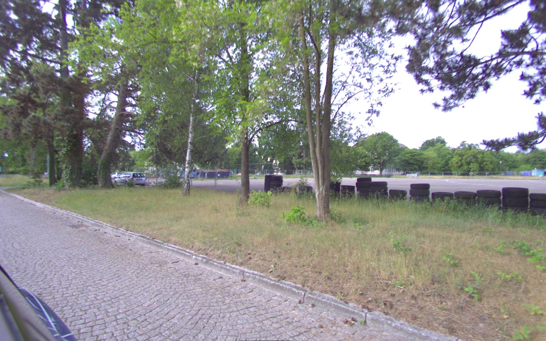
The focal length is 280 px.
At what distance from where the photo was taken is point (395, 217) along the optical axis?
6988 millimetres

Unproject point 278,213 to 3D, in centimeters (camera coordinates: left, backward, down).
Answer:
(-29, -840, 127)

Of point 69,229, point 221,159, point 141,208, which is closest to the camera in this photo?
point 69,229

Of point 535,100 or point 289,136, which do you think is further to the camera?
point 289,136

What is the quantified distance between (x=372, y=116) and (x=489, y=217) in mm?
3956

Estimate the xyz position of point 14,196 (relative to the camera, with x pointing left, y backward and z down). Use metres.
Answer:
(16.85, -18.82, 1.74)

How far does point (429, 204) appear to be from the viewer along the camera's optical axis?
9081mm

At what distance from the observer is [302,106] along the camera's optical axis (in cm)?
699

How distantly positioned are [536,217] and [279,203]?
7.21 meters

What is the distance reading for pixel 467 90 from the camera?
22.3 feet

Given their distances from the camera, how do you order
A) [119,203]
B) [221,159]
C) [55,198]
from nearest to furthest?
[119,203] < [55,198] < [221,159]

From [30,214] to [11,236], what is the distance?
17.0ft

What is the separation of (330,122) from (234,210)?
3.97 m

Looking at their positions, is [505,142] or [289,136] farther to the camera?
[289,136]

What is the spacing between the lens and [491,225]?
657 centimetres

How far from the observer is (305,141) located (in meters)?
11.1

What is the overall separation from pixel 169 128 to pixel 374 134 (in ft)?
36.7

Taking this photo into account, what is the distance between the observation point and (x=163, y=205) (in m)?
10.9

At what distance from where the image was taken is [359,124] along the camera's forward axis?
6.39 metres

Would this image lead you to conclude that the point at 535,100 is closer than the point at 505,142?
Yes

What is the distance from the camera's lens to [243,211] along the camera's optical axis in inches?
324

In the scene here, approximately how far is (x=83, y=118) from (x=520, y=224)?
19798 mm

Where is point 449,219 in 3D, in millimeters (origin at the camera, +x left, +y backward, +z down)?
(-4406, -6918, 1183)
